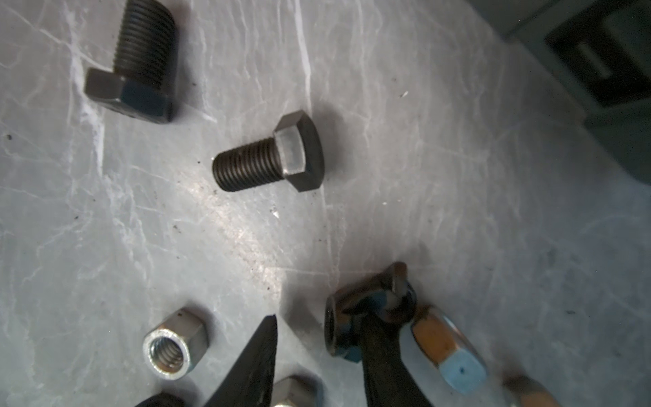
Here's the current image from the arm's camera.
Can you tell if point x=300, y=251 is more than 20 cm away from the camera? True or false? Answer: False
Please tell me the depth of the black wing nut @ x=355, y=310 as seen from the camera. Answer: ~8.7 cm
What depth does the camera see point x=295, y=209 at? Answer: ~10.0 cm
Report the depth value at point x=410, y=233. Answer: ~9.5 cm
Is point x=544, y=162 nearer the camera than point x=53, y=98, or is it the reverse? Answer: Point x=544, y=162
